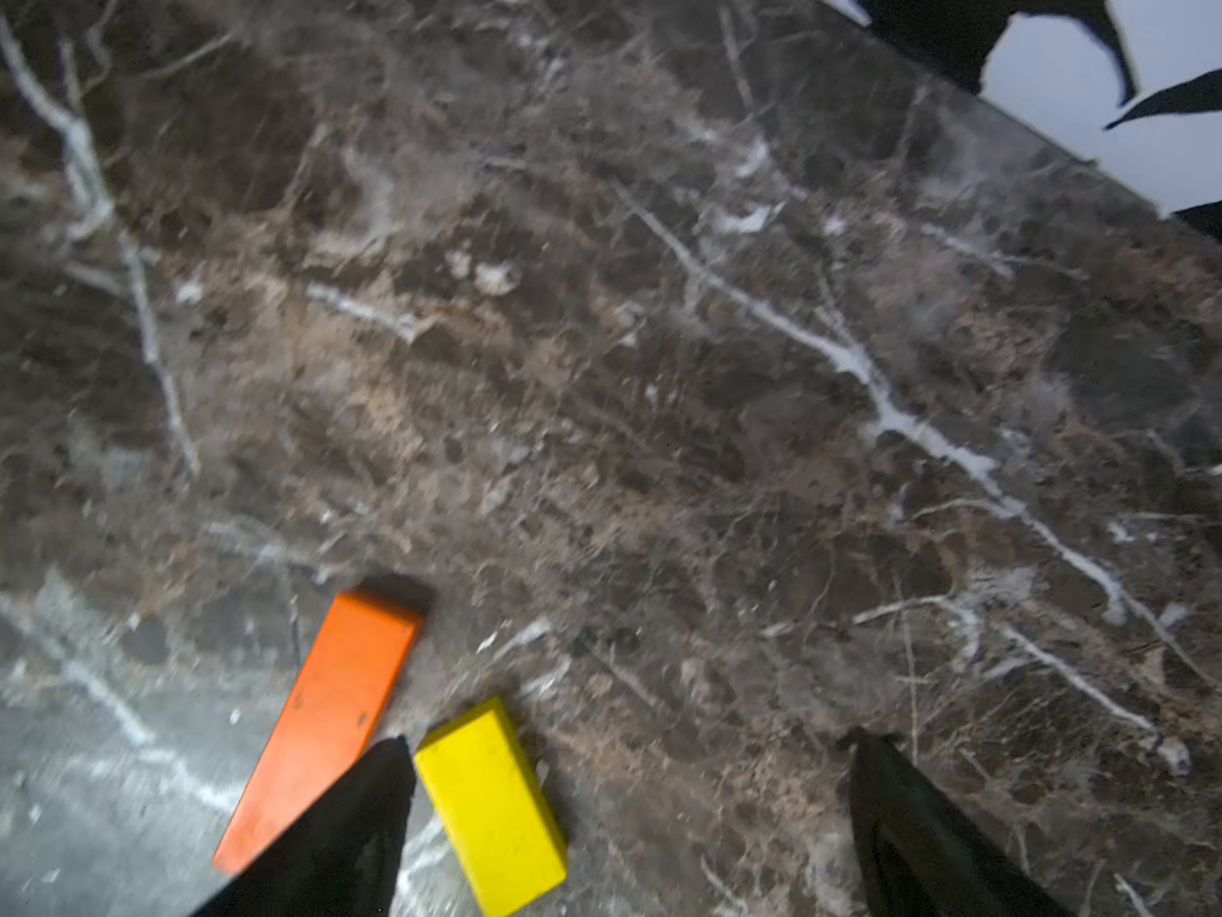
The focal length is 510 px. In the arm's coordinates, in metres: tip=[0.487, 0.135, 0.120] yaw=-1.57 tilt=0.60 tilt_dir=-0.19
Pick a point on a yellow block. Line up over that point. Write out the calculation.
Yellow block: pixel (477, 775)
Spot straight below the gripper: (587, 647)
Gap right in the image ≈ -0.038 m
Gap up in the image ≈ -0.037 m
Image right, in the arm's axes = (cos(yaw), sin(yaw)) = (cos(-1.57), sin(-1.57)) = (0.001, -1.000)
Image up, in the arm's axes = (-sin(yaw), cos(yaw)) = (1.000, 0.001)
Move = gap right × image right + gap up × image up = -0.038 × (0.001, -1.000) + (-0.037) × (1.000, 0.001) = (-0.037, 0.038) m
New position = tip + move = (0.487, 0.135) + (-0.037, 0.038) = (0.450, 0.173) m
Length of the move = √((-0.037)² + 0.038²) = 0.053 m
Lined up before moving (within 0.02 m)? 0.053 ≥ 0.02, so no
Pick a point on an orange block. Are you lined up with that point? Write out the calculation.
Orange block: pixel (365, 638)
Spot straight below the gripper: (587, 647)
Gap right in the image ≈ -0.076 m
Gap up in the image ≈ 0.006 m
Image right, in the arm's axes = (cos(yaw), sin(yaw)) = (cos(-1.57), sin(-1.57)) = (0.001, -1.000)
Image up, in the arm's axes = (-sin(yaw), cos(yaw)) = (1.000, 0.001)
Move = gap right × image right + gap up × image up = -0.076 × (0.001, -1.000) + 0.006 × (1.000, 0.001) = (0.006, 0.076) m
New position = tip + move = (0.487, 0.135) + (0.006, 0.076) = (0.493, 0.211) m
Length of the move = √(0.006² + 0.076²) = 0.076 m
Lined up (within 0.02 m)? 0.076 ≥ 0.02, so no
